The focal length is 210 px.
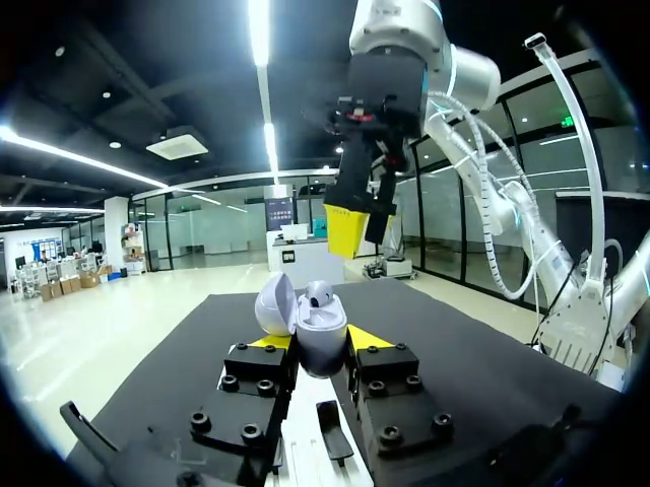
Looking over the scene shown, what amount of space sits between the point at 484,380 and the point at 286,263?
2427mm

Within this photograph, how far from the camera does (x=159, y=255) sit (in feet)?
13.953

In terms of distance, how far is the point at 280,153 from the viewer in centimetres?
406.9

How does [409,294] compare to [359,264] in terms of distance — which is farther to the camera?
[359,264]

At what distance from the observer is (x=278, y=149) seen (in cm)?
389.1

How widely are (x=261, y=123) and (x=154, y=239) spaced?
4115 millimetres

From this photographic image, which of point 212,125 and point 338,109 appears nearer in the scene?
point 338,109

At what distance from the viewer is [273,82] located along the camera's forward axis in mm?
1916

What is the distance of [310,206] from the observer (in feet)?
16.046

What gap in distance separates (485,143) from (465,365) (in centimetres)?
301.0

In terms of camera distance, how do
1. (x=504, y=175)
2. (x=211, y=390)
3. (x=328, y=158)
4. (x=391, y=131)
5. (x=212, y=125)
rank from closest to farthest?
1. (x=391, y=131)
2. (x=211, y=390)
3. (x=504, y=175)
4. (x=212, y=125)
5. (x=328, y=158)

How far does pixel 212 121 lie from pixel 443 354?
3524mm

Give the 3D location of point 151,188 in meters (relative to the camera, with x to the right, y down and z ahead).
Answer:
(-4.484, -1.503, 3.915)

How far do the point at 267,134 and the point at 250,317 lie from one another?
315.6 centimetres

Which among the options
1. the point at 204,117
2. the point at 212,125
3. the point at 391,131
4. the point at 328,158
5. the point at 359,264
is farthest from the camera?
the point at 328,158

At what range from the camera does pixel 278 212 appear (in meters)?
4.085

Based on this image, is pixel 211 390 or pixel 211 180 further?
pixel 211 180

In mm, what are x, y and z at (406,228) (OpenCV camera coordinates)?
(1486, -349, 3855)

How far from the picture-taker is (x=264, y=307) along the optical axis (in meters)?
0.107

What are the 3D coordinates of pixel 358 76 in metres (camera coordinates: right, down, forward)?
(0.025, -0.143, 0.136)

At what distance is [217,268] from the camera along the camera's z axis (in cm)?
452.9

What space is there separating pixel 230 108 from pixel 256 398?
10.508 feet

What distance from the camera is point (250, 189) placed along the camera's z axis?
472.3cm
